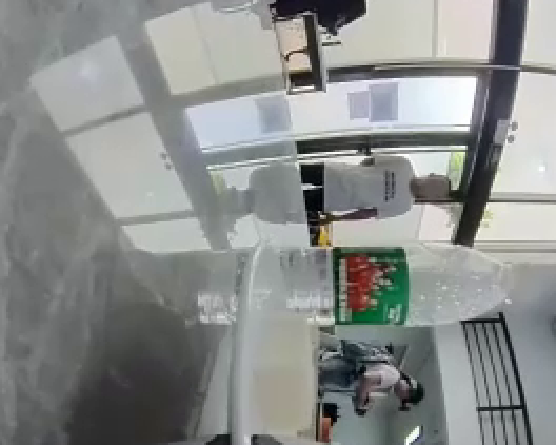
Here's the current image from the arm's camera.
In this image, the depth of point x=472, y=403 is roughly 12 feet.
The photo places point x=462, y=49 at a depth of 9 feet.
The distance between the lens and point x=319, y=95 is 11 feet.
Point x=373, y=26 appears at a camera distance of 9 feet.
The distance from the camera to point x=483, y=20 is 9 feet.
